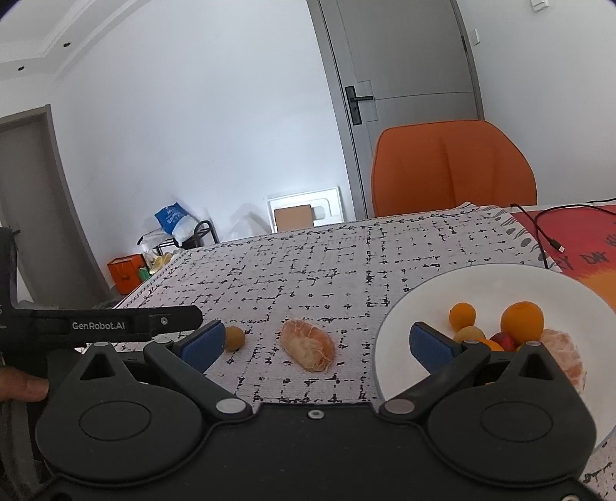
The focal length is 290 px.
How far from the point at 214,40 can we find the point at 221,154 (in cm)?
80.2

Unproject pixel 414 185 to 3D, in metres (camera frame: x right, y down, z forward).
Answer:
(0.250, -0.177, 0.689)

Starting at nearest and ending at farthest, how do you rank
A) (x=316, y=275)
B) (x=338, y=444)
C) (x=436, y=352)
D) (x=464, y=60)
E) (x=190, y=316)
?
(x=338, y=444) < (x=436, y=352) < (x=190, y=316) < (x=316, y=275) < (x=464, y=60)

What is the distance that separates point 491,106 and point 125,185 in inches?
103.55

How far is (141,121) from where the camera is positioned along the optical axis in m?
1.680

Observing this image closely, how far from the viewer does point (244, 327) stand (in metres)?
0.307

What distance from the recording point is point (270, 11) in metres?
1.260

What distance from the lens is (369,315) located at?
0.282 meters

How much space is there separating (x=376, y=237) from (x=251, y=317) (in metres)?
0.230

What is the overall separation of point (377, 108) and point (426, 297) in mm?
1526

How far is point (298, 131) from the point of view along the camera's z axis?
1.605m

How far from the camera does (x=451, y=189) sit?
71.4 centimetres

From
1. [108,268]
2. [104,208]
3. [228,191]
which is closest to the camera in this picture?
[228,191]

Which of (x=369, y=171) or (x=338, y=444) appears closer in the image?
(x=338, y=444)

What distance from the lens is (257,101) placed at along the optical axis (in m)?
1.552

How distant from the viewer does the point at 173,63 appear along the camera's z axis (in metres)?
1.467

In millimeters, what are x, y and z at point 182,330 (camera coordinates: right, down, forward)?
(-100, 57, 193)

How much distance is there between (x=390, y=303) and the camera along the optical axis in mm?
293

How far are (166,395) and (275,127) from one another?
176.4 centimetres

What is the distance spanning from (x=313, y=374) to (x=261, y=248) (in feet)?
1.070

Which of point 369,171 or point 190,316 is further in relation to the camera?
point 369,171

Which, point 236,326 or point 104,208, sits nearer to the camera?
point 236,326

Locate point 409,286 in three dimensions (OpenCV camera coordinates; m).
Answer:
(0.104, 0.036, 0.311)
